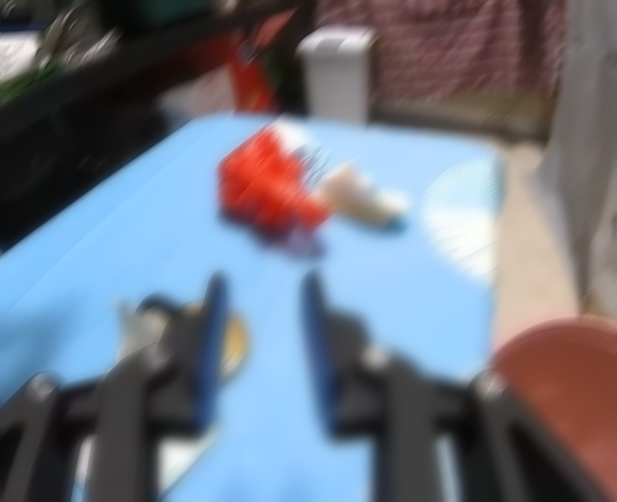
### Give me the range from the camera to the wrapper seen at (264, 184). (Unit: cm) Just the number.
33.6

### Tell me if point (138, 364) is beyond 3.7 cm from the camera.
Yes

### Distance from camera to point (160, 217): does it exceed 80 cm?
No

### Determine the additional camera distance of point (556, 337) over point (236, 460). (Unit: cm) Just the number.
9.7

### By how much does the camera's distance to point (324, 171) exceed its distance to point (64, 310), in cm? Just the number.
16.3

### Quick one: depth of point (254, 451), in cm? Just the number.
20.2

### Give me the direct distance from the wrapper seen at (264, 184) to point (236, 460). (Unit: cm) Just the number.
23.0

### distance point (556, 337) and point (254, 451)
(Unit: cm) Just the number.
27.7

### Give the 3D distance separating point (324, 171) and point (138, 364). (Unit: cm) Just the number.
39.4

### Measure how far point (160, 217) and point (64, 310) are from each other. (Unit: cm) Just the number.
14.8

